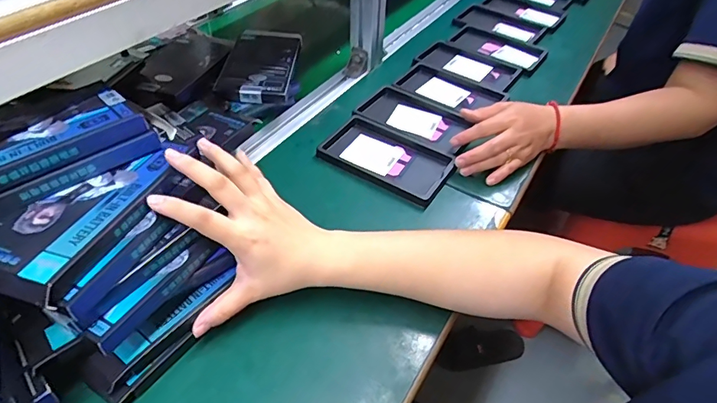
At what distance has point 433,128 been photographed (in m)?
0.629

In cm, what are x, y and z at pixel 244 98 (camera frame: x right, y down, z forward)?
(-15.1, -13.6, 59.7)

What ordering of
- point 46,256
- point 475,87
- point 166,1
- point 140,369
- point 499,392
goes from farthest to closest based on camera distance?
point 499,392, point 475,87, point 166,1, point 140,369, point 46,256

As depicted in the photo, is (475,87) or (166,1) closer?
(166,1)

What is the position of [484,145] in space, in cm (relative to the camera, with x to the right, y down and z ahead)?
(15.1, -6.8, 54.2)

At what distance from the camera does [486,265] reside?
39.1cm

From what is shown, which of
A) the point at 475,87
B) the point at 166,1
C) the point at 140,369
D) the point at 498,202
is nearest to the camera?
the point at 140,369

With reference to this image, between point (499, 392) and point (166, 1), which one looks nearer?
point (166, 1)

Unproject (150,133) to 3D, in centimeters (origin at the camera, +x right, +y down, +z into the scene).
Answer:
(-17.8, -5.8, 38.7)

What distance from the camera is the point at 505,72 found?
0.749 metres

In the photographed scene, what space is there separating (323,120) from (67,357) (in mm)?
419

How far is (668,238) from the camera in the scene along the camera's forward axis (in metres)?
0.869

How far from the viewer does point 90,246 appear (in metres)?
0.317

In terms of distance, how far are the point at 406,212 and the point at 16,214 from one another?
1.210 ft

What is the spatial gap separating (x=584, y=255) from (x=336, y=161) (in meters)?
0.298

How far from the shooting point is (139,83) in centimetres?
58.4

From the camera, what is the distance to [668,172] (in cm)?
76.5

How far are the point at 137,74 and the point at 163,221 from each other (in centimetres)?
32.1

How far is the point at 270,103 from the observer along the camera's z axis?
604mm

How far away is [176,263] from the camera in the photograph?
0.371 metres

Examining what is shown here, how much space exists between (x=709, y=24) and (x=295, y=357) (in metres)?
0.607

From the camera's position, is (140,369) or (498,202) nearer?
(140,369)

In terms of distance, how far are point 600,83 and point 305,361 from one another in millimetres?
938
